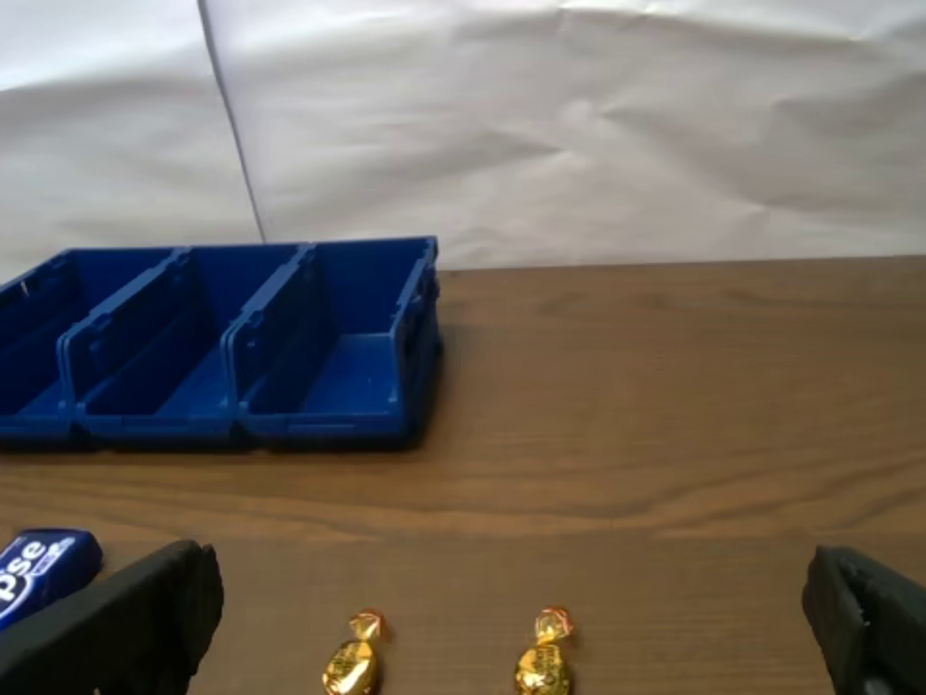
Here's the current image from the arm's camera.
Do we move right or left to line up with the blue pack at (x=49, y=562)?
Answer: left
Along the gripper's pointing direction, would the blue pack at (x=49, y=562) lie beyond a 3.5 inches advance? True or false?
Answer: true
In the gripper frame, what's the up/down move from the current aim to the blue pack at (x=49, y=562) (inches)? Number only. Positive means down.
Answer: +6
